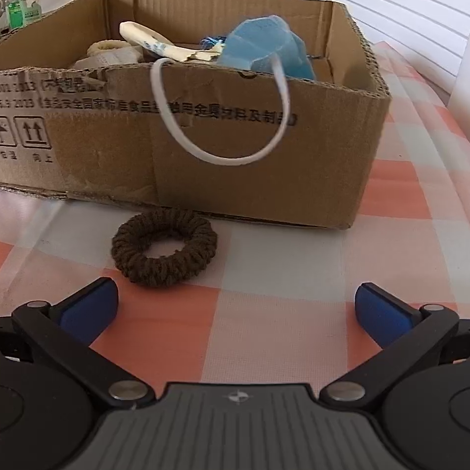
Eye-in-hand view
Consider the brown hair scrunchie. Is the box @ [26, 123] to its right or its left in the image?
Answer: left
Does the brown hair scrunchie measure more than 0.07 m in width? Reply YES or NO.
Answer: NO
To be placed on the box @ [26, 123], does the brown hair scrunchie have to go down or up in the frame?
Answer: up
